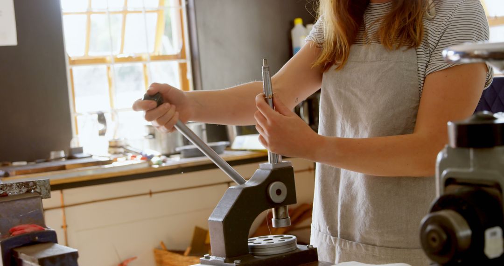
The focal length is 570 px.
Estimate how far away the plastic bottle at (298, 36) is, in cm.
412.9
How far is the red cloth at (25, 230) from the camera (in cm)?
95.7
